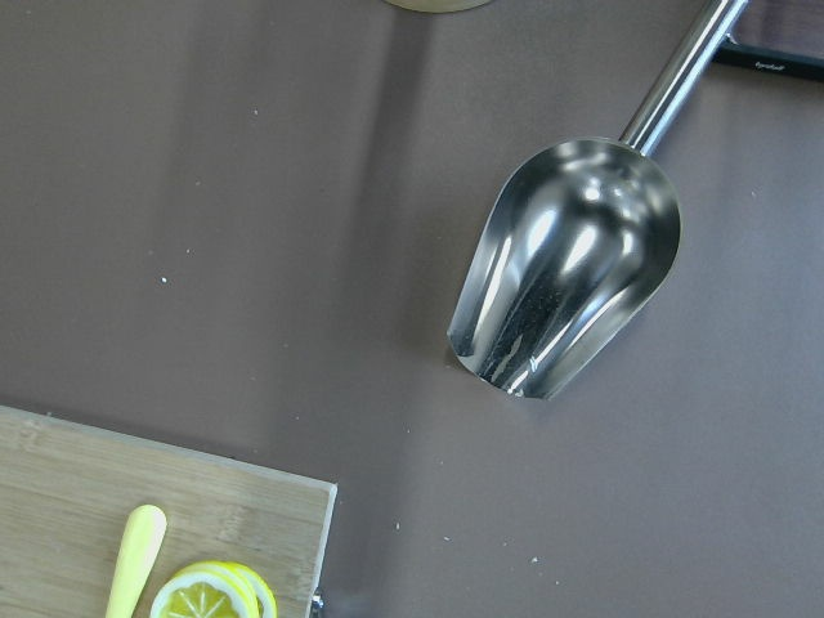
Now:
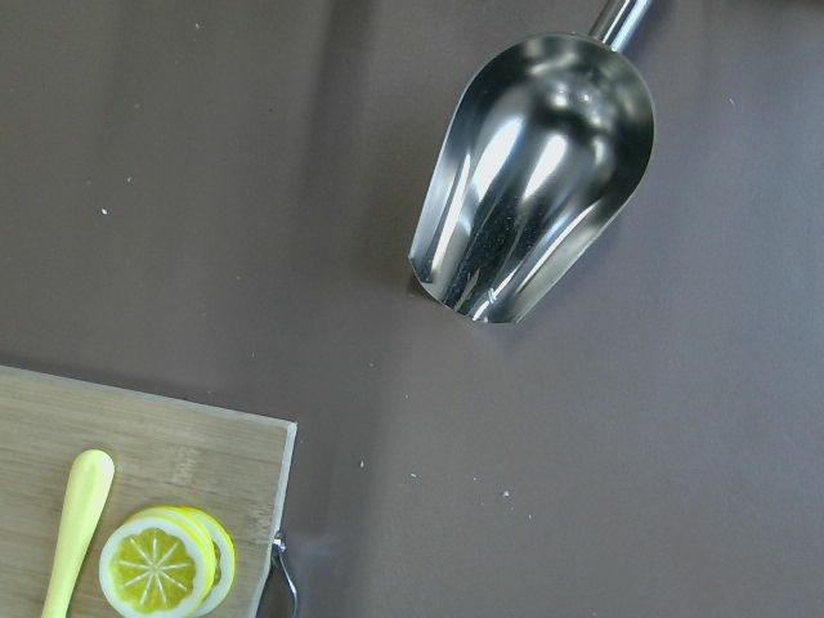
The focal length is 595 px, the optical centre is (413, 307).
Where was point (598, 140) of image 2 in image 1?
[627, 231]
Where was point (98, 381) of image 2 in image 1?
[152, 438]
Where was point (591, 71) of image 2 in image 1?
[622, 168]
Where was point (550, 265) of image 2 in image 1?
[581, 344]
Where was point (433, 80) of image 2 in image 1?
[473, 167]
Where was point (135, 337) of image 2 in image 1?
[189, 398]
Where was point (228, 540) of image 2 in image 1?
[271, 595]
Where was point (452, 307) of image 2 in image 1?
[488, 379]
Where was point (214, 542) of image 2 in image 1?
[257, 598]
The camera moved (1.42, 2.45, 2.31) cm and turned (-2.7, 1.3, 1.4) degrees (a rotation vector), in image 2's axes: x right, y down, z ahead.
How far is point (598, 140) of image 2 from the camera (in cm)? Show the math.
In image 1: (627, 231)
Lens distortion: small
With the camera's turn undone = (627, 231) rotated by (2.7, -1.3, -1.4) degrees = (611, 198)
Shift in y = 198 - 140 = 58 px
Pixels from centre = 198 - 307 = -109 px
Depth = (focal length * move down - pixels from centre * move ahead) / shift = (595 * 2.45 - (-109) * 2.31) / 58 = (1457.75 - (-251.79)) / 58 = 1709.54 / 58 = 29.5 cm
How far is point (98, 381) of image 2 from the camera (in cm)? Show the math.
In image 1: (152, 438)
Lens distortion: small
With the camera's turn undone = (152, 438) rotated by (2.7, -1.3, -1.4) degrees = (141, 417)
Shift in x = 141 - 98 = 43 px
Pixels from centre = 141 - 413 = -272 px
Depth = (focal length * move right - pixels from centre * move ahead) / shift = (595 * 1.42 - (-272) * 2.31) / 43 = (844.9 - (-628.32)) / 43 = 1473.22 / 43 = 34.3 cm
